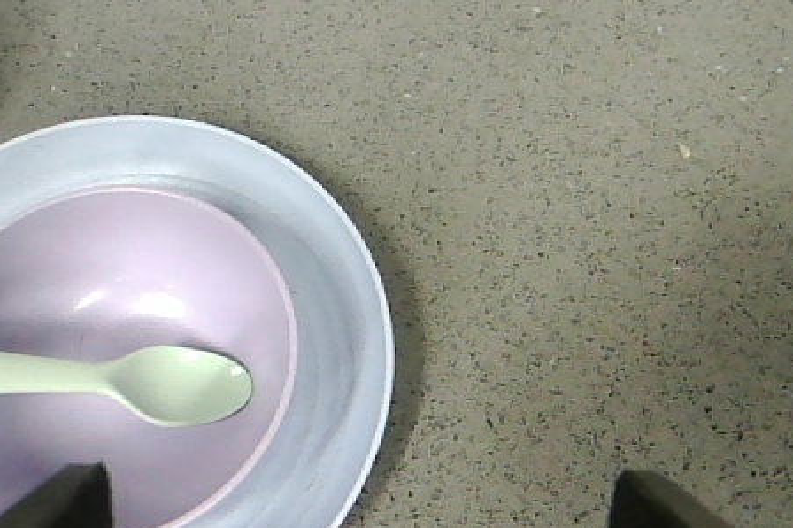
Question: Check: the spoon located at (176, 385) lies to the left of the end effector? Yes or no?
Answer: yes

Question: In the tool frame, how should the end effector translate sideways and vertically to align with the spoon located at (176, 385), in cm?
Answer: left 7.2 centimeters, down 7.6 centimeters

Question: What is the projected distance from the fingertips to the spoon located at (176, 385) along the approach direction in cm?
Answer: 19.9 centimeters

